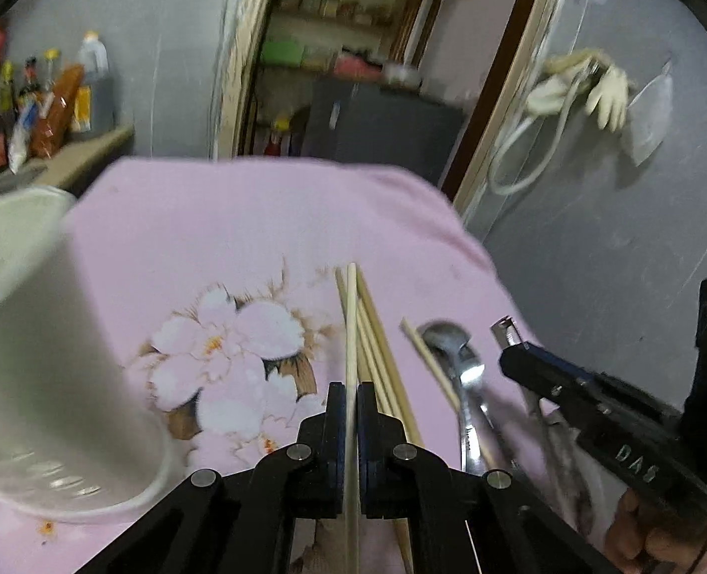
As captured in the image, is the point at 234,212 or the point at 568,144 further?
the point at 568,144

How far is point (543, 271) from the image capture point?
74.3 centimetres

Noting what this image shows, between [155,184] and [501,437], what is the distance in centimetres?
40.8

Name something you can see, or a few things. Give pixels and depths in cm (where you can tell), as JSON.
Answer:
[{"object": "pink floral cloth", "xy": [226, 237], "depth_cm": 24.8}, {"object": "smooth white cup", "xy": [47, 357]}, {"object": "shiny steel spoon", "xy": [450, 347], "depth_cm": 20.7}]

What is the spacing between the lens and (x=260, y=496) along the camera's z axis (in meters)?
0.056

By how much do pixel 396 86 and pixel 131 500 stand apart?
1.264 metres

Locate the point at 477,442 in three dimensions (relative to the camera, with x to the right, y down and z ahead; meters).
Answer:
(0.079, 0.096, 0.163)

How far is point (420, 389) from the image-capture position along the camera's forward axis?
7.39 inches

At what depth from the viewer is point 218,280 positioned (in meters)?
0.210

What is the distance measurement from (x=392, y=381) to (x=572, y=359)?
713 millimetres

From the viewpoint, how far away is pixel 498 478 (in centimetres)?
6.0

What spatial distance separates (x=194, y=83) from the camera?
1.584 ft

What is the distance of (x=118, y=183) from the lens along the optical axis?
27.0cm

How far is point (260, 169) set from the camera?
1.182 ft

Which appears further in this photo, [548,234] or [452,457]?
[548,234]

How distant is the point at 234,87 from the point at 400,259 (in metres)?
0.562

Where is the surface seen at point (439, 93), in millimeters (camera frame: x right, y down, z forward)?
(425, -969, 1254)

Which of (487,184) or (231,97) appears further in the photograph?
(487,184)
